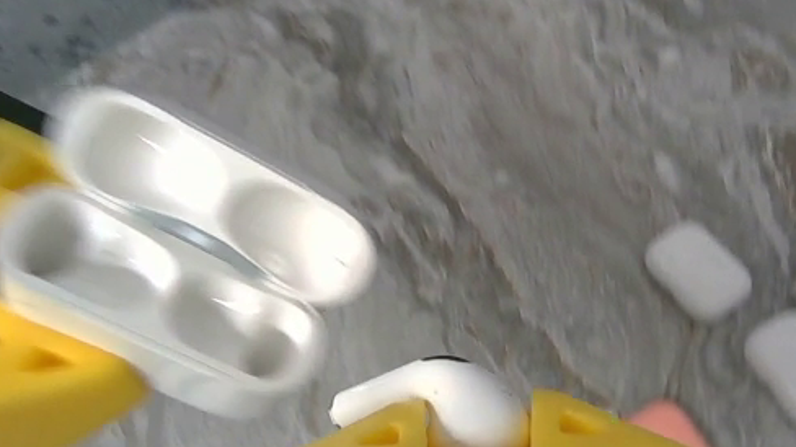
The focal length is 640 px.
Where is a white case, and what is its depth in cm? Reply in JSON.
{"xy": [183, 258], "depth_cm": 11.7}
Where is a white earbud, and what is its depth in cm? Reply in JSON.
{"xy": [477, 421], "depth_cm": 8.4}
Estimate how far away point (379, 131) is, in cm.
48.7
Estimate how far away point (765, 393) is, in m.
0.35
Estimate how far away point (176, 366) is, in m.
0.11
